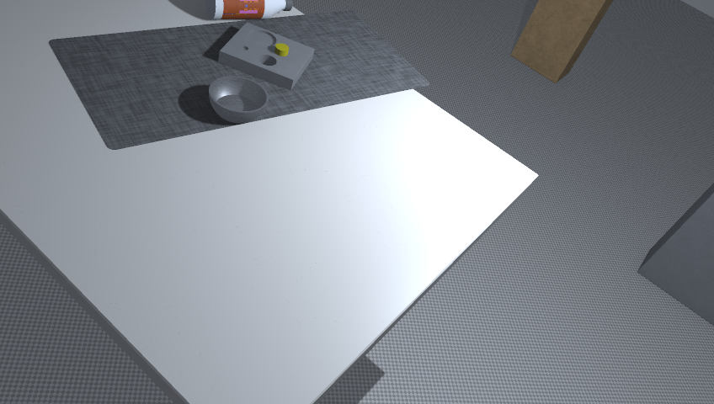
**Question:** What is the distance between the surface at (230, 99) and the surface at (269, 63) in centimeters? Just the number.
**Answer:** 13.8

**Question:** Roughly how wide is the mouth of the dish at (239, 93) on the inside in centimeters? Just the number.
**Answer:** 8.9

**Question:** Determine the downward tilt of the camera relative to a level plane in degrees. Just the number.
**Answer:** 43

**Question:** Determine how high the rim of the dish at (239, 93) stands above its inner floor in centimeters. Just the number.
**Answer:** 2.9

